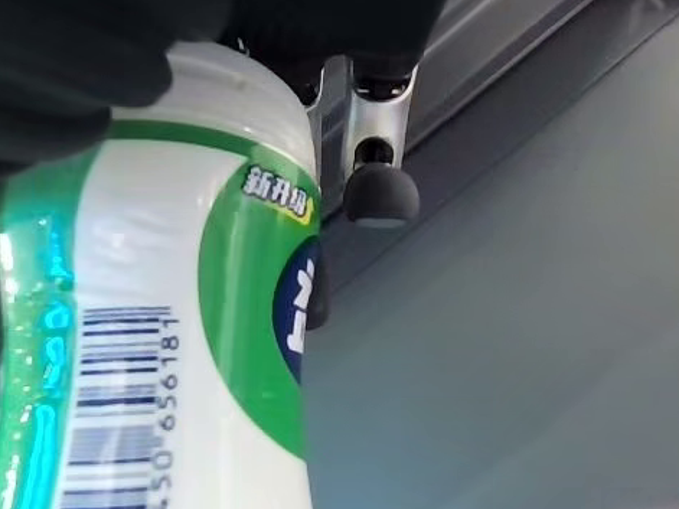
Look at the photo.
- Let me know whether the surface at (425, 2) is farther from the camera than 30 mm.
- Yes.
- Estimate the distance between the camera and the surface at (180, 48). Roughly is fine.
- About 64 mm.
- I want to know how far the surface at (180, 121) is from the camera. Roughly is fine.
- About 62 mm.
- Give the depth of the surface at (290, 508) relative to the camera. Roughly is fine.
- About 61 mm.
